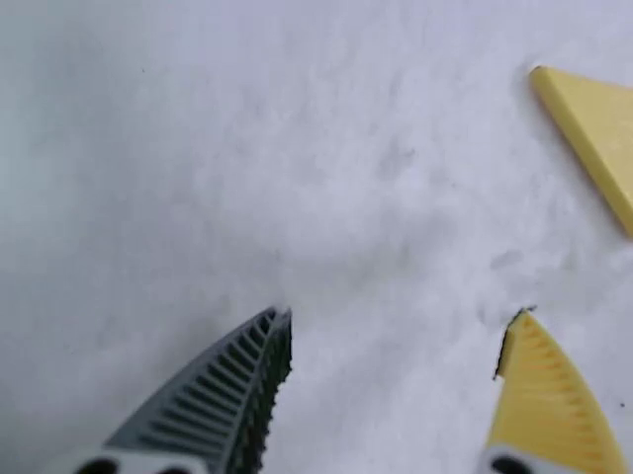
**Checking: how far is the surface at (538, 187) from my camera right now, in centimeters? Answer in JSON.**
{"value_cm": 14.2}

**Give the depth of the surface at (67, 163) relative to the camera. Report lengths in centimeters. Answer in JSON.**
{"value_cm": 14.3}

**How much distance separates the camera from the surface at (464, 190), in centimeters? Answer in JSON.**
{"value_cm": 14.2}

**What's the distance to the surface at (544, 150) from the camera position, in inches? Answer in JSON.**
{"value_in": 5.6}

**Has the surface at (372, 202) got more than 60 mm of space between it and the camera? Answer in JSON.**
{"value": true}

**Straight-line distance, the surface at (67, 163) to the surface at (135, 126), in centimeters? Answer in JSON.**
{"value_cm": 2.4}

